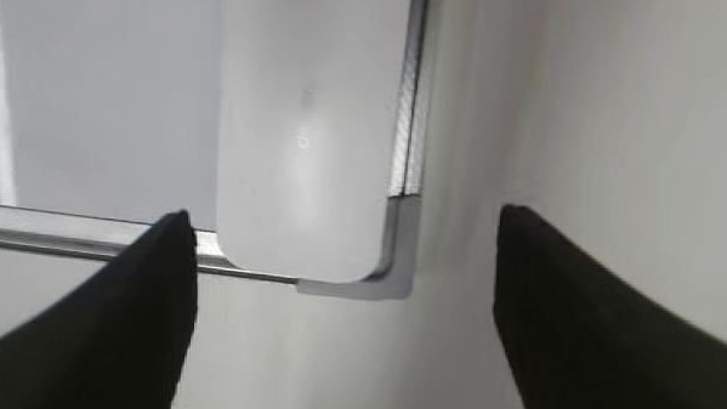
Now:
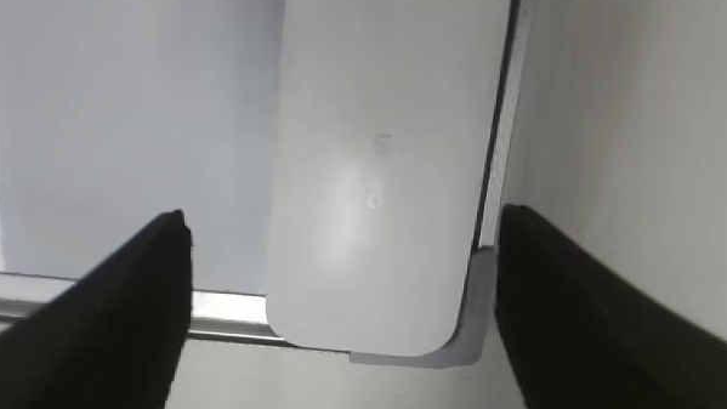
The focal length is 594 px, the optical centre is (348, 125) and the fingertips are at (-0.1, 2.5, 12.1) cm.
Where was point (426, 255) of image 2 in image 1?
[351, 195]
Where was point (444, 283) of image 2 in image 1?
[368, 219]
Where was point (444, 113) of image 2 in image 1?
[361, 71]
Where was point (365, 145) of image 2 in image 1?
[294, 98]
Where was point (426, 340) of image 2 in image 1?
[353, 268]
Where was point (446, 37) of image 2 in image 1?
[362, 5]
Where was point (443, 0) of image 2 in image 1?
out of view
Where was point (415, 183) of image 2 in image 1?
[338, 132]
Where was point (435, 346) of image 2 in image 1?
[359, 276]
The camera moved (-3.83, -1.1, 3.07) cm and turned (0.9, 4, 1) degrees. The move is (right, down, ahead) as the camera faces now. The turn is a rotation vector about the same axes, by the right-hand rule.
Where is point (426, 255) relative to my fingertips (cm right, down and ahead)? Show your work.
In image 1: (351, 195)
Lens distortion: small
Without the rotation = (351, 195) rotated by (-0.9, -4, -1) degrees = (311, 205)
Parallax in x = 311 − 426 = -115 px
Pixels from centre = 311 − 348 = -37 px
Depth = (focal length × move right − pixels from centre × move ahead) / parallax = (594 × (-3.83) − (-37) × 3.07) / (-115) = (-2275.02 − (-113.59)) / (-115) = -2161.43 / (-115) = 18.8 cm
Right of the camera = (x − centre x) × depth / focal length = (426 − 348) × 18.8 / 594 = 2.5 cm
Down from the camera = (y − centre y) × depth / focal length = (255 − 125) × 18.8 / 594 = 4.1 cm
From the fingertips = (right, down, depth) − fingertips = (2.5, 4.1, 18.8) − (-0.1, 2.5, 12.1) = (2.6, 1.6, 6.7) cm
Between the fingers? no
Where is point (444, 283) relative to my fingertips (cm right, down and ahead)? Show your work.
In image 1: (368, 219)
Lens distortion: small
Without the rotation = (368, 219) rotated by (-0.9, -4, -1) degrees = (328, 229)
Parallax in x = 328 − 444 = -116 px
Pixels from centre = 328 − 348 = -20 px
Depth = (focal length × move right − pixels from centre × move ahead) / parallax = (594 × (-3.83) − (-20) × 3.07) / (-116) = (-2275.02 − (-61.4)) / (-116) = -2213.62 / (-116) = 19.1 cm
Right of the camera = (x − centre x) × depth / focal length = (444 − 348) × 19.1 / 594 = 3.1 cm
Down from the camera = (y − centre y) × depth / focal length = (283 − 125) × 19.1 / 594 = 5.1 cm
From the fingertips = (right, down, depth) − fingertips = (3.1, 5.1, 19.1) − (-0.1, 2.5, 12.1) = (3.2, 2.6, 7.0) cm
Between the fingers? no
